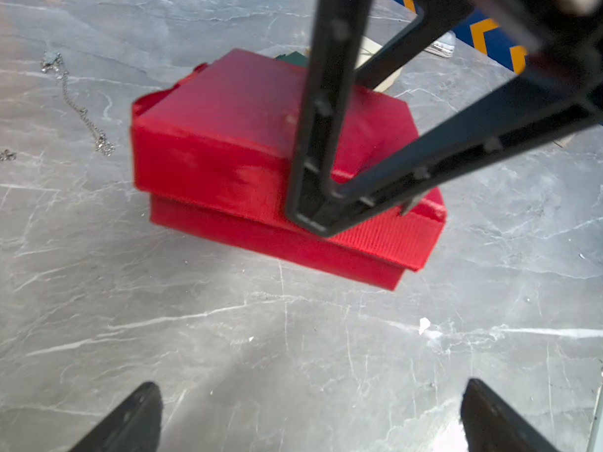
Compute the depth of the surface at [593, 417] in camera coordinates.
About 234mm from the camera.
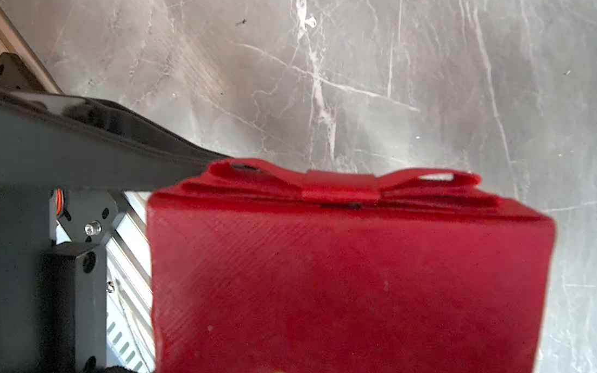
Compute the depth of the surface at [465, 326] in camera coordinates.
About 71mm from the camera.
